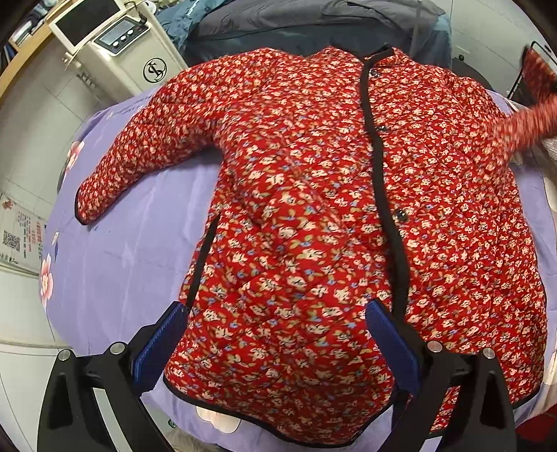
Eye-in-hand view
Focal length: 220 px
Operator: How far back from the spot at pixel (361, 285) is the spot at pixel (329, 50) along the optical axis?
(a) 13.3 cm
(b) 4.4 cm
(c) 7.7 cm
Robot: (a) 13.3 cm
Operator: Let me know the depth of the lilac floral sheet near (107, 268).
(a) 2.8 cm
(b) 6.1 cm
(c) 28.4 cm
(d) 13.2 cm
Robot: (c) 28.4 cm
Operator: How far off is the spot at pixel (159, 388) from whoever took this picture?
(a) 13.2 cm
(b) 29.7 cm
(c) 44.5 cm
(d) 19.8 cm
Robot: (d) 19.8 cm
Operator: distance camera the spot at pixel (376, 160)
(a) 12.7 cm
(b) 21.3 cm
Robot: (b) 21.3 cm
Operator: Range to the spot at pixel (149, 170)?
(a) 189.6 cm
(b) 31.4 cm
(c) 104.1 cm
(d) 57.1 cm
Robot: (b) 31.4 cm
Operator: I need the actual distance from the spot at pixel (406, 262) to the lilac floral sheet near (107, 268), not the on-screen one.
(a) 65.2 cm
(b) 40.9 cm
(c) 25.7 cm
(d) 16.1 cm
Robot: (b) 40.9 cm
Operator: From the camera, how far is the spot at pixel (188, 160)?
(a) 30.7 cm
(b) 116.8 cm
(c) 59.9 cm
Robot: (a) 30.7 cm
Operator: What is the depth value of the spot at pixel (406, 262)?
(a) 16.9 cm
(b) 9.5 cm
(c) 3.0 cm
(d) 5.4 cm
Robot: (a) 16.9 cm
